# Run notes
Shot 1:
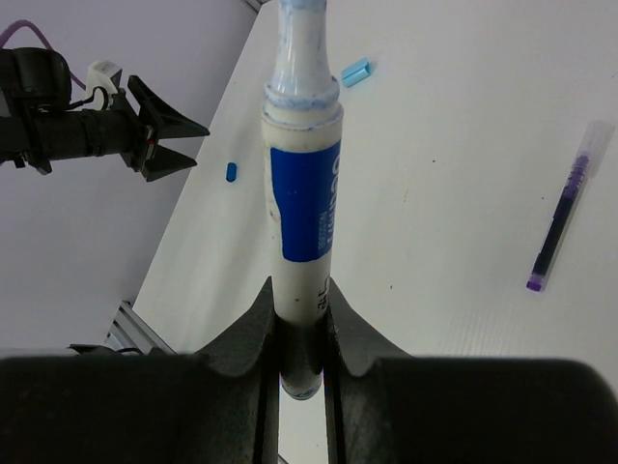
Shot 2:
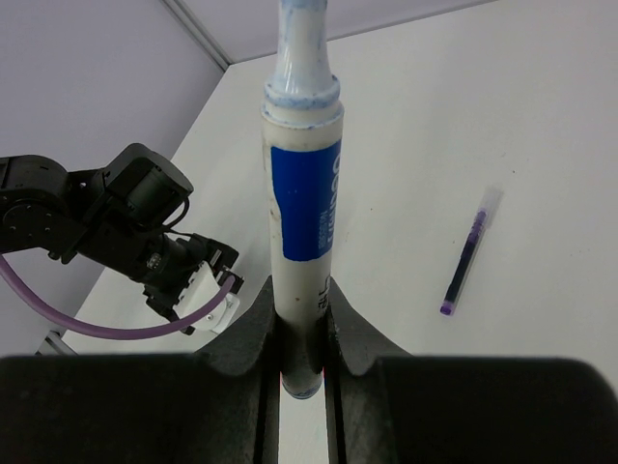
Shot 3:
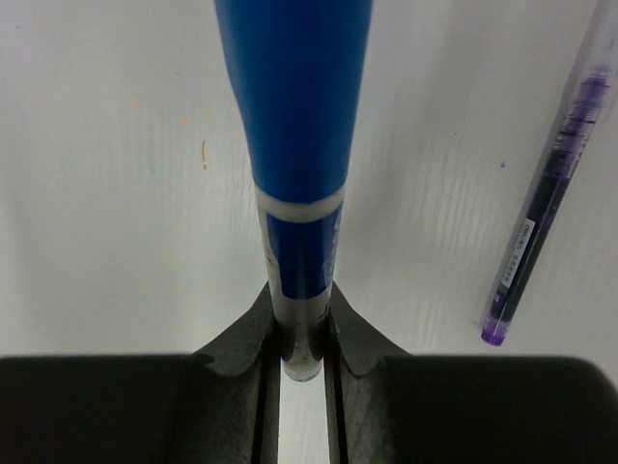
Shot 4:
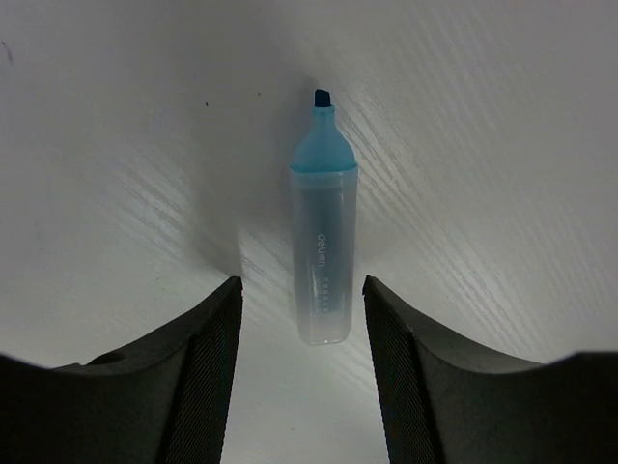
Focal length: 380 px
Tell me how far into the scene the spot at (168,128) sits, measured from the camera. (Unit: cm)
12.7 cm

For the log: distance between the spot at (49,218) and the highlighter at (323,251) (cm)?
10.1 cm

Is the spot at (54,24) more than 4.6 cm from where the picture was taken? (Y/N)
Y

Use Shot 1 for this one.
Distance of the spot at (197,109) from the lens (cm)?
82.2 cm

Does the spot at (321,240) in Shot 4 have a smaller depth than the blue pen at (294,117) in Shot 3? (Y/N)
N

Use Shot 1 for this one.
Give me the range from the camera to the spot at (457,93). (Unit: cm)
39.7 cm

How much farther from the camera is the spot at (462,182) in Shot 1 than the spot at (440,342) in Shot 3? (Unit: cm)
18.1 cm

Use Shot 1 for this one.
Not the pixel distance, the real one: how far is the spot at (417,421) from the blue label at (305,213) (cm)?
4.9 cm

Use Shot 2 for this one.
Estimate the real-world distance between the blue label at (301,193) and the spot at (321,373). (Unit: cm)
7.0 cm

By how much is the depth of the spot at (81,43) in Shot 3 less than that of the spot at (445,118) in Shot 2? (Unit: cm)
30.5 cm

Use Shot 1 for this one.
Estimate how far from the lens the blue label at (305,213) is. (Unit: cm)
7.5 cm

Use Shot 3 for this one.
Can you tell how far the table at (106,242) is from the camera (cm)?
19.7 cm

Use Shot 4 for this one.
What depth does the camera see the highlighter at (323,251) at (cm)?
14.4 cm

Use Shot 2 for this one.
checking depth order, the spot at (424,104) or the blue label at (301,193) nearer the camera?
the blue label at (301,193)

